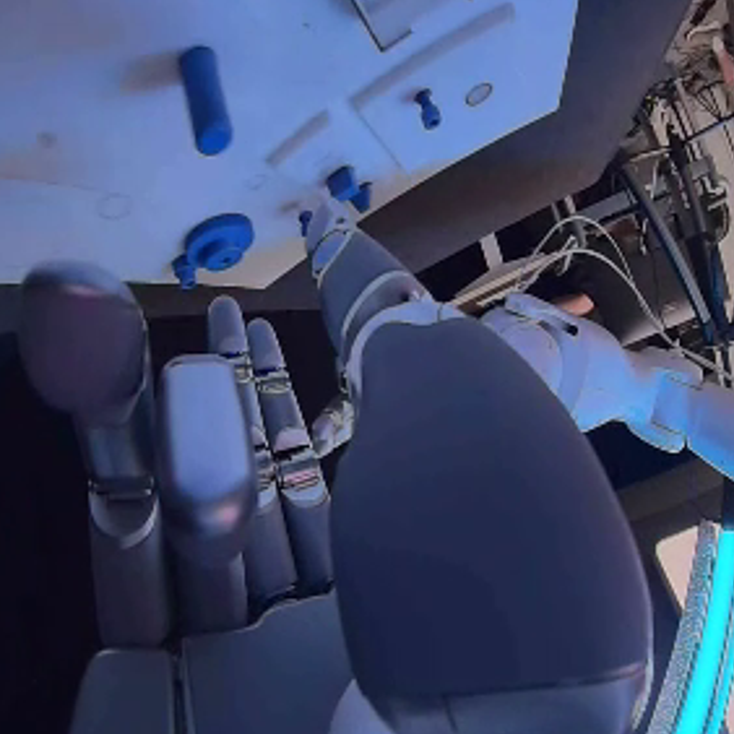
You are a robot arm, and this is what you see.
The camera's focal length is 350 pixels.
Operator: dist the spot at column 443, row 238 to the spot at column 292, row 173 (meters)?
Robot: Looks like 0.409 m.
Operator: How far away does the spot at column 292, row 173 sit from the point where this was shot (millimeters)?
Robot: Its depth is about 251 mm.
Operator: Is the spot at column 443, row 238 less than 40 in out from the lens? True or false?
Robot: True
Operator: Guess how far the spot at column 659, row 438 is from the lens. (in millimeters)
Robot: 382 mm.
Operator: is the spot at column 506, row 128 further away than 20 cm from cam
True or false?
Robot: True
